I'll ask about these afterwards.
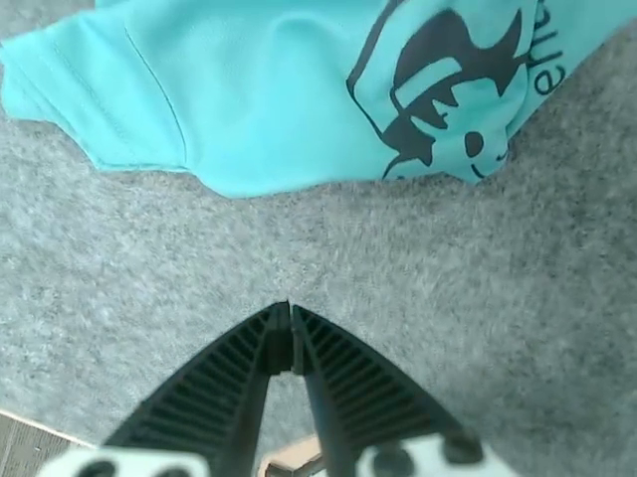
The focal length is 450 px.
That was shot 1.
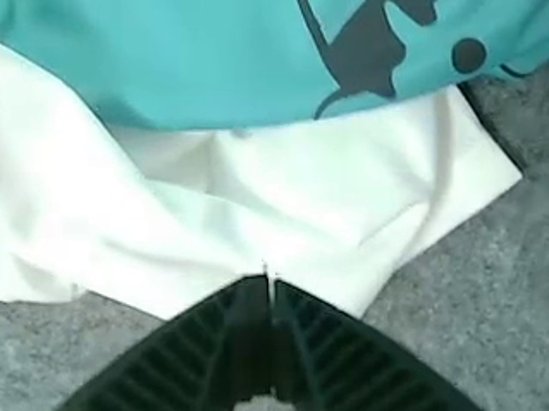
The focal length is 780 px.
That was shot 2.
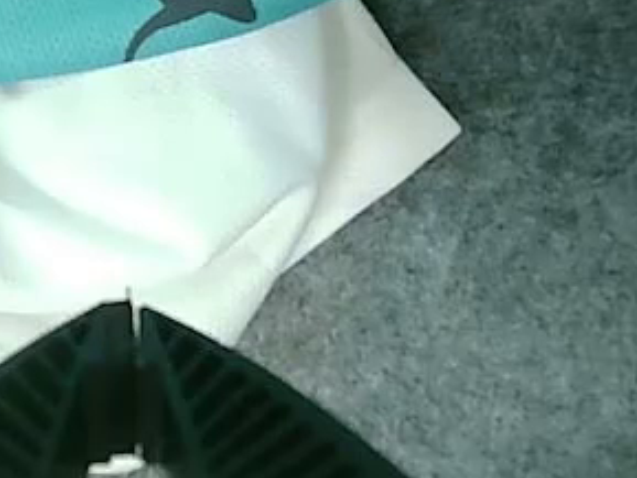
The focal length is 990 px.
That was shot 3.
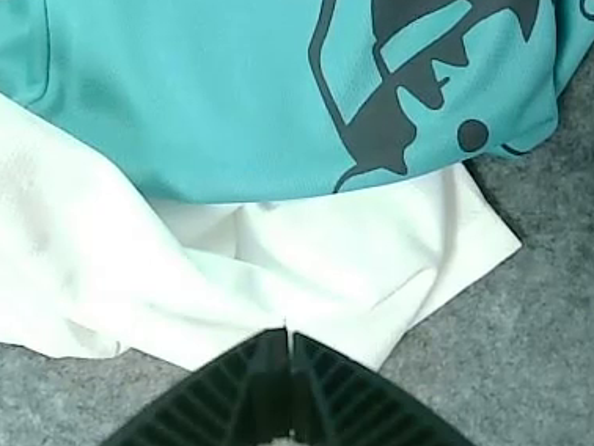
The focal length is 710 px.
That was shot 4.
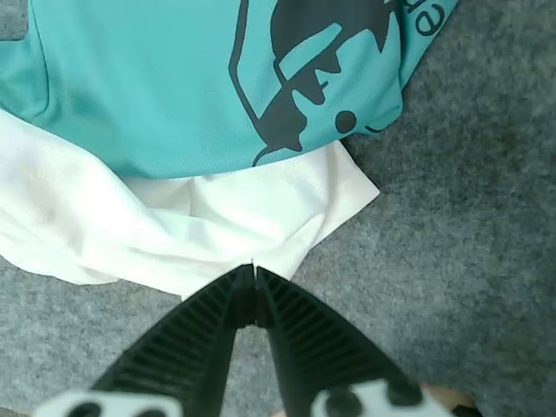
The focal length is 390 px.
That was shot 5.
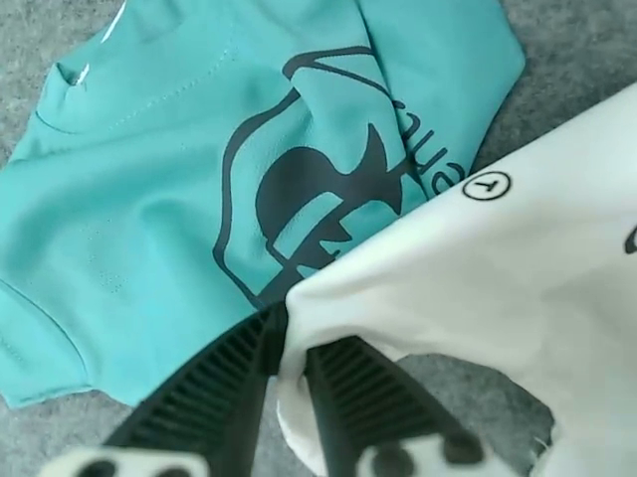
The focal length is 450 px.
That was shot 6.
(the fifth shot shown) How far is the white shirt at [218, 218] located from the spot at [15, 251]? ~10.7cm
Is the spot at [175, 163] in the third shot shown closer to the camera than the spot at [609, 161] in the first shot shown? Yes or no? yes
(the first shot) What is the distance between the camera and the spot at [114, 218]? ~22.8cm
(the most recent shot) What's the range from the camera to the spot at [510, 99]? ~17.4cm
